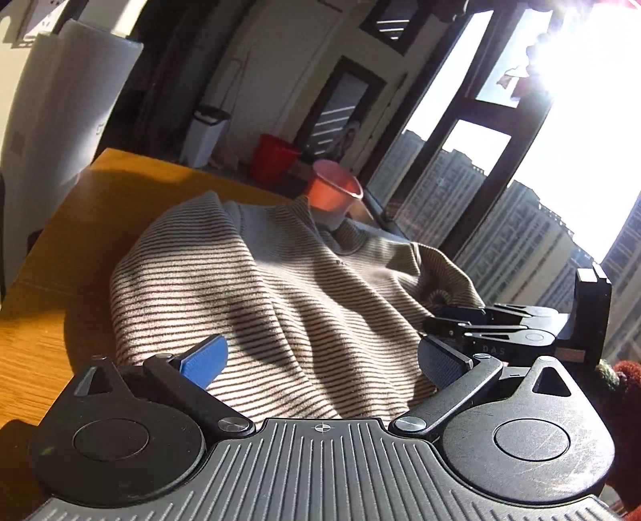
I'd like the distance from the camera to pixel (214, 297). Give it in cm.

Approx. 15.5 cm.

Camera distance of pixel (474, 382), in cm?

Approx. 7.7 cm.

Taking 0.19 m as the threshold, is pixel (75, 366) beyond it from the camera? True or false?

False.

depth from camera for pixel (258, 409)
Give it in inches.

Approx. 5.3 in.

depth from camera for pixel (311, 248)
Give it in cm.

Approx. 28.1 cm.

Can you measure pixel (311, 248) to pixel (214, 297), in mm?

Approx. 139 mm.

